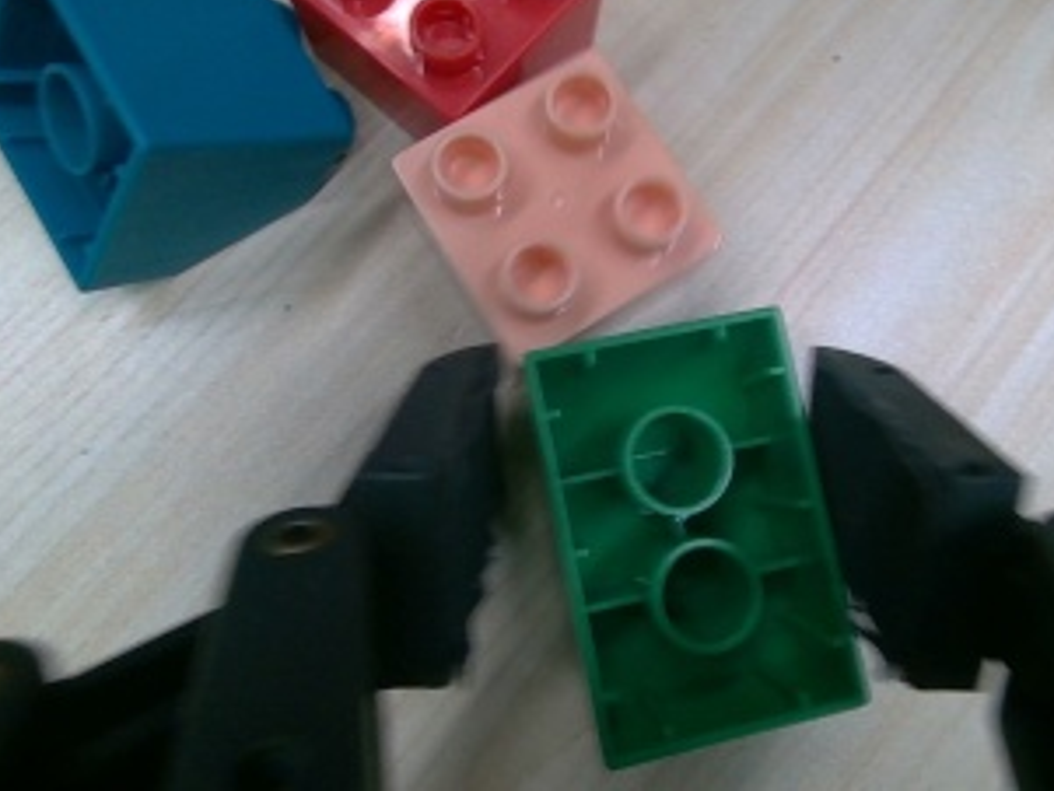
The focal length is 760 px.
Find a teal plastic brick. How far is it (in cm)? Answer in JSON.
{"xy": [145, 117], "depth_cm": 8.2}
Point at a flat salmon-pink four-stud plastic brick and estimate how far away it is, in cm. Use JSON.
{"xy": [558, 211], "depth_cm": 9.7}
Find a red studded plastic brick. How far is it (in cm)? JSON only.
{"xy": [449, 19], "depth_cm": 9.9}
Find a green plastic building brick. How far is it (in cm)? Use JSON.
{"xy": [688, 596], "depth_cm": 9.3}
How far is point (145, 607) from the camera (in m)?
0.10
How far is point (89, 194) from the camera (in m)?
0.10
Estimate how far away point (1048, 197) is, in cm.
12.5
